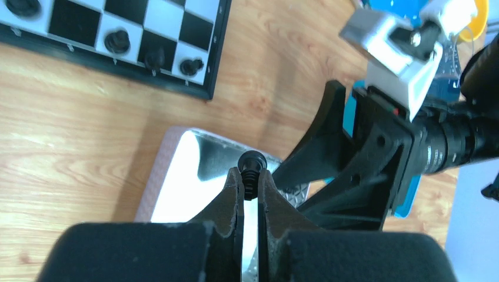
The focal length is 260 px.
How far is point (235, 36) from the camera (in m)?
0.293
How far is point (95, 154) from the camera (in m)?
0.227
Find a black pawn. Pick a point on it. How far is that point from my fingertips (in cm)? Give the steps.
Where the fingertips would meet: pixel (251, 173), depth ≈ 14.9 cm
Black pawn: pixel (116, 41), depth ≈ 20.8 cm
Forward = object depth − fingertip depth = 20.8 − 14.9 = 5.9 cm
Right of the fingertips ≈ -11.2 cm
Down from the fingertips ≈ -10.2 cm
Straight-line distance = √(forward² + right² + down²) = √(5.9² + (-11.2)² + (-10.2)²) = 16.3 cm
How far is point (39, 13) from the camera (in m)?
0.185
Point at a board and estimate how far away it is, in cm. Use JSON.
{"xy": [172, 29], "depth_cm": 23.8}
